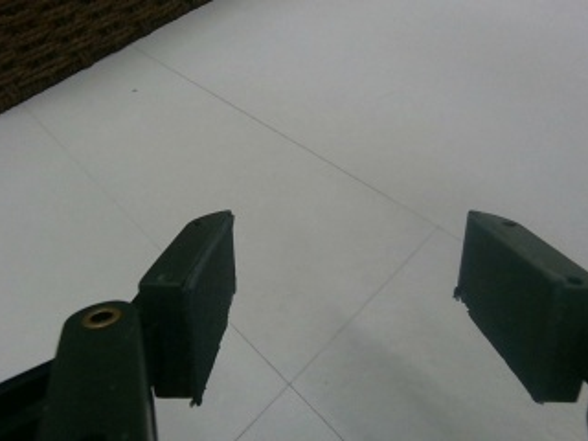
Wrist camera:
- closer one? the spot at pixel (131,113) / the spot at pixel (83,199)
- the spot at pixel (83,199)
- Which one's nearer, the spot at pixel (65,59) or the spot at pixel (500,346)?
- the spot at pixel (500,346)
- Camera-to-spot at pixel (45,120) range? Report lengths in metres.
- 0.275 metres
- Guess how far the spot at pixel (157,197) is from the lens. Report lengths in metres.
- 0.215 metres
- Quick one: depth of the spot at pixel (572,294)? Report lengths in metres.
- 0.065 metres
